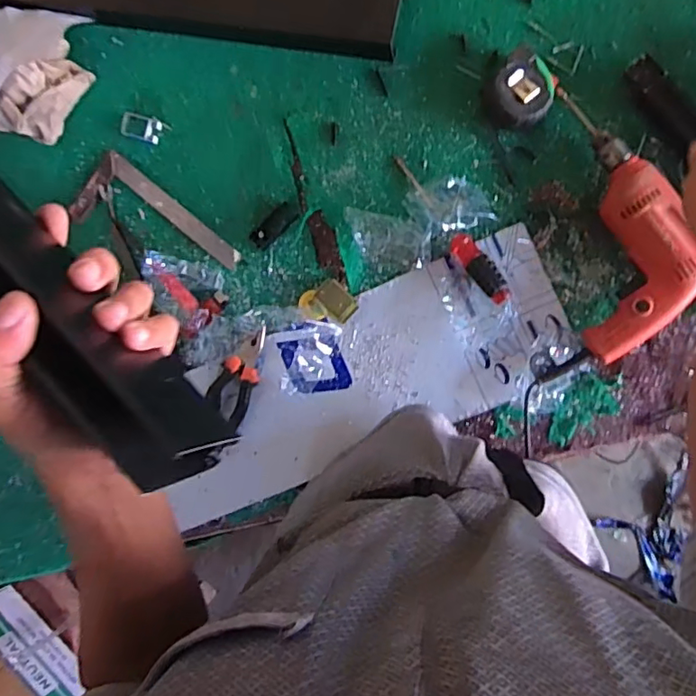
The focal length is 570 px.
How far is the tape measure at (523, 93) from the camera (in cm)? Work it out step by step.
Edges: (519, 47), (518, 129)
Actual span: about 10.1 cm
Span in pixels = sqrt((519 - 518)^2 + (129 - 47)^2) = 82 px
Distance from the camera = focal length * actual span / span in pixels = 570 * 10.1 / 82 = 70.2 cm
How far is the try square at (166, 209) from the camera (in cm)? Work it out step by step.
Edges: (90, 176), (234, 269)
Actual span: about 23.5 cm
Span in pixels = sqrt((234 - 90)^2 + (269 - 176)^2) = 171 px
Distance from the camera = focal length * actual span / span in pixels = 570 * 23.5 / 171 = 78.3 cm
